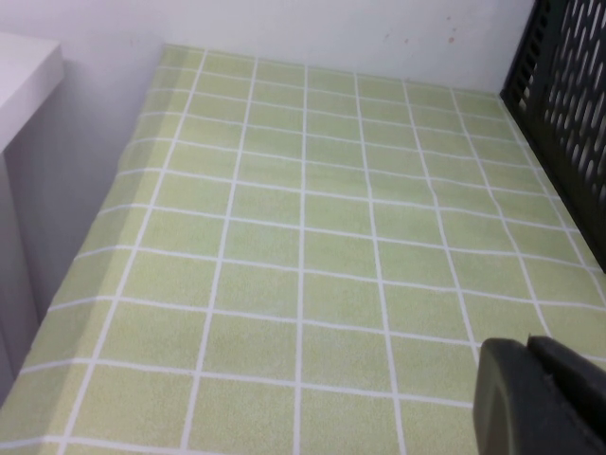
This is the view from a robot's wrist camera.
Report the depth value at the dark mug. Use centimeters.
I'd need a view that shows the dark mug, and this one doesn't.
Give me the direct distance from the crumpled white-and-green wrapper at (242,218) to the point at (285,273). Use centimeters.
I can't find the crumpled white-and-green wrapper in this picture.
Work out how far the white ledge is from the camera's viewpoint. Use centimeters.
The camera is 43.1 cm from the white ledge.
